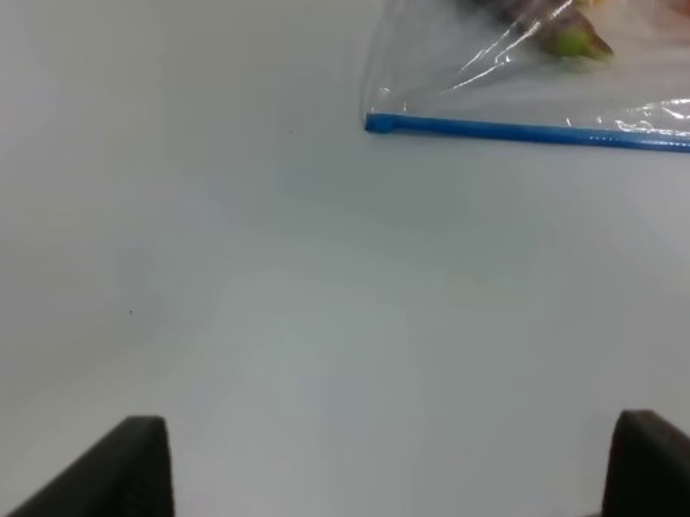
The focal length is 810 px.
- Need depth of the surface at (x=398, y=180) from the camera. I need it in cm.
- ~36.3 cm
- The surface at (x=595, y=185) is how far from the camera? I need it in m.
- ~0.374 m
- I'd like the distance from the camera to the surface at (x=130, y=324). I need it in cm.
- ~31.4 cm
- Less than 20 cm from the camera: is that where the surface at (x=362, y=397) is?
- No
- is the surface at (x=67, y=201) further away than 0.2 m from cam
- Yes
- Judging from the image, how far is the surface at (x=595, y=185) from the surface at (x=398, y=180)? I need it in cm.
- ~9.3 cm
